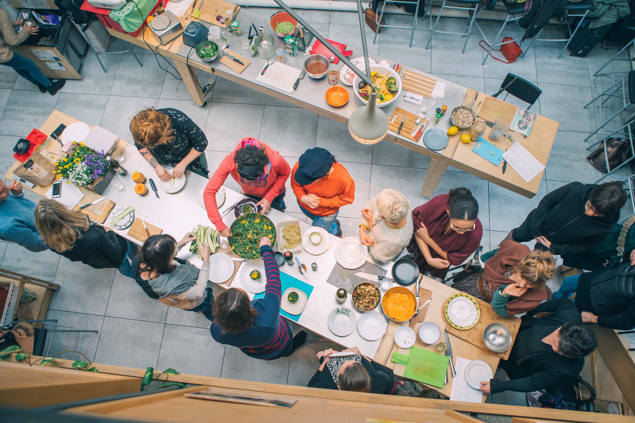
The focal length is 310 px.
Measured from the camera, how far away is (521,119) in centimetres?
324

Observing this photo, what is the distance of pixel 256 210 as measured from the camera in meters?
2.83

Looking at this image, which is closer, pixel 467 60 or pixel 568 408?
pixel 568 408

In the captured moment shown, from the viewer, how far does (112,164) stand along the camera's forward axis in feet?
9.66

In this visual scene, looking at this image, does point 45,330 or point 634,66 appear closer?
point 45,330

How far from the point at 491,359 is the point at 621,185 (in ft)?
5.45

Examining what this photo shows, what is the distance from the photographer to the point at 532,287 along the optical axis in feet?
7.47

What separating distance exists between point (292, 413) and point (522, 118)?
3.53 m

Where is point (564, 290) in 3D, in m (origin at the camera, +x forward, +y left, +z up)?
(3.11, -2.49, -0.79)

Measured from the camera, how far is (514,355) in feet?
8.34

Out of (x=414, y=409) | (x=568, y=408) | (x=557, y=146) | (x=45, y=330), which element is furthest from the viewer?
(x=557, y=146)

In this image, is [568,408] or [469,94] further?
[469,94]

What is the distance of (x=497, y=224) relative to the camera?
383cm

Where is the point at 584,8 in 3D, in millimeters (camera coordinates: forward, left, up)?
(4012, -3469, 2644)

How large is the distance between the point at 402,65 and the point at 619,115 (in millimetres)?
3368

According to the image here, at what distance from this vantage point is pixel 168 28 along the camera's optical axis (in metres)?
3.64

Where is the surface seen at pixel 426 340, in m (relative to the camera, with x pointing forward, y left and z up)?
(2.45, -0.87, -1.03)

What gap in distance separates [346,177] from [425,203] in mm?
747

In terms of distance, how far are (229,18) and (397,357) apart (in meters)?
3.97

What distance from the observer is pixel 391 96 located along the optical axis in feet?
10.9

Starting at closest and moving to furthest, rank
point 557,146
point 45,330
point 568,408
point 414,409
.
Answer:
point 414,409 → point 568,408 → point 45,330 → point 557,146

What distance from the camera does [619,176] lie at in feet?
12.6

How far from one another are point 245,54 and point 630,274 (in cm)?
411
